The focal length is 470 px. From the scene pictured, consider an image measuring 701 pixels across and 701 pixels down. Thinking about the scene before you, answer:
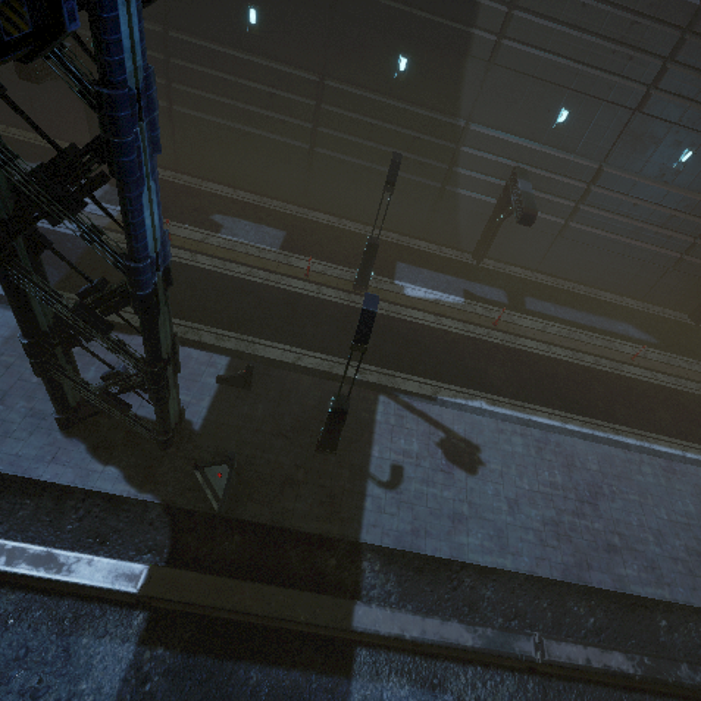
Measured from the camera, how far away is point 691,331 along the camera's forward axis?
2240cm

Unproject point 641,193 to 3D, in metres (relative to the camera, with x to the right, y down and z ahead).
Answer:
(12.63, -6.83, 18.94)

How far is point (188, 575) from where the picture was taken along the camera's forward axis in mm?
12127

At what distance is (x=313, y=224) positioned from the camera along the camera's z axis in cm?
2174

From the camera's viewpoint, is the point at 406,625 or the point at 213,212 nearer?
the point at 406,625

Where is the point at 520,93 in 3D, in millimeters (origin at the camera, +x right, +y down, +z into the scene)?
(6627, -9980, 17135)

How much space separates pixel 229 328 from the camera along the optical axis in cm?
1681

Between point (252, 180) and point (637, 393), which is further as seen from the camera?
point (252, 180)

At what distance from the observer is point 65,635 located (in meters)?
11.6

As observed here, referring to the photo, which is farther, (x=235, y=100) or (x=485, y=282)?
(x=485, y=282)

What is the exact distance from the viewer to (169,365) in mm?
11684

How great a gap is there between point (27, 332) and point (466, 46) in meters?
16.3

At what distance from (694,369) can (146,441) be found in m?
22.6

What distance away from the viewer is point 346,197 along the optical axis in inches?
857

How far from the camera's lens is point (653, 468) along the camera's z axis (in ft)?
53.7

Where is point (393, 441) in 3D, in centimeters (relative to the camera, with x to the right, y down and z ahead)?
(142, 286, 1511)

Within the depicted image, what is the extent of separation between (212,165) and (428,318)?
1214cm

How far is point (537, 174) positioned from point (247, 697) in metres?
20.1

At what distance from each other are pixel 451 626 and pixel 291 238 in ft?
51.0

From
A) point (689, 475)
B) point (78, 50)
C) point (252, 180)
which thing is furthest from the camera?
point (252, 180)

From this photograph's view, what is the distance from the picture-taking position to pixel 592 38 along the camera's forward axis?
15290 millimetres

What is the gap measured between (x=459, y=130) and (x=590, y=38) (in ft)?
17.8

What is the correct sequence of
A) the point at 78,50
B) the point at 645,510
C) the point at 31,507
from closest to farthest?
the point at 31,507, the point at 645,510, the point at 78,50
